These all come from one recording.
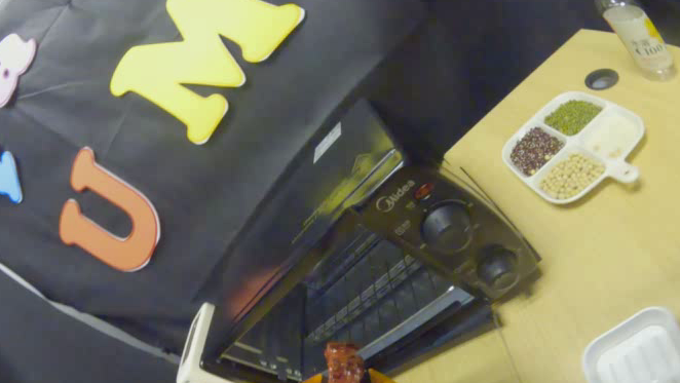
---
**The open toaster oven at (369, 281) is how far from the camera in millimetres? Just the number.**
396

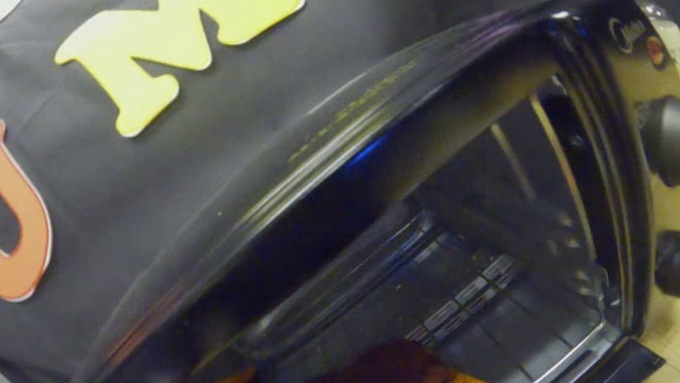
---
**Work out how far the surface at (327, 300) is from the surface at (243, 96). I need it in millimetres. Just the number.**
313

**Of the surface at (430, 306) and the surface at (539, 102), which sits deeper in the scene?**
surface at (430, 306)

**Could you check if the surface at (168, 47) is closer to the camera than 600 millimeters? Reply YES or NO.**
YES.

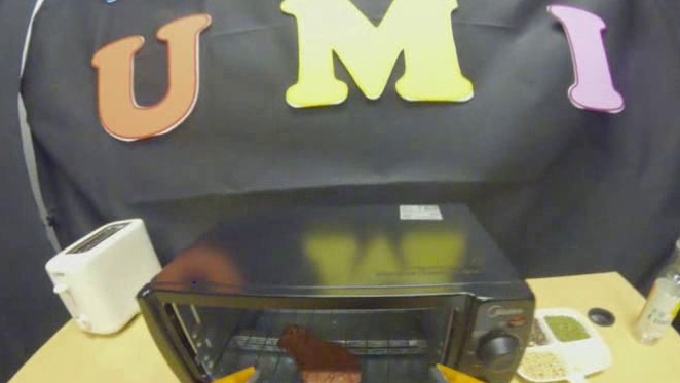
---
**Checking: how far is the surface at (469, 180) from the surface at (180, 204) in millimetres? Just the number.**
548

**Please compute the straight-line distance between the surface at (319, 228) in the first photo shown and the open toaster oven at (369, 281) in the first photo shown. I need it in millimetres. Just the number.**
202

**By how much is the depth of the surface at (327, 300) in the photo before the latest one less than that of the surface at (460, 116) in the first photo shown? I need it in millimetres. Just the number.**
302

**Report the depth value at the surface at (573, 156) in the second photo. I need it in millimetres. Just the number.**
85

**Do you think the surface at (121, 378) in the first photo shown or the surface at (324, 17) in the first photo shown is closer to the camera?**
surface at (324, 17) in the first photo shown

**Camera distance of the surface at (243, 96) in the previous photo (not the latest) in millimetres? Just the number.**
409

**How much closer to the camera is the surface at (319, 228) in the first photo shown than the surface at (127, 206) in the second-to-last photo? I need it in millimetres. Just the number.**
154

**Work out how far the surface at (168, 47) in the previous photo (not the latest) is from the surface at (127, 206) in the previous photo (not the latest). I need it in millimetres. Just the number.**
267

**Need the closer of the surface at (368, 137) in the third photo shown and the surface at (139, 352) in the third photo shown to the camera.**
surface at (139, 352) in the third photo shown

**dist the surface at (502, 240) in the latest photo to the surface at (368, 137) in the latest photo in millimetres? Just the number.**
343

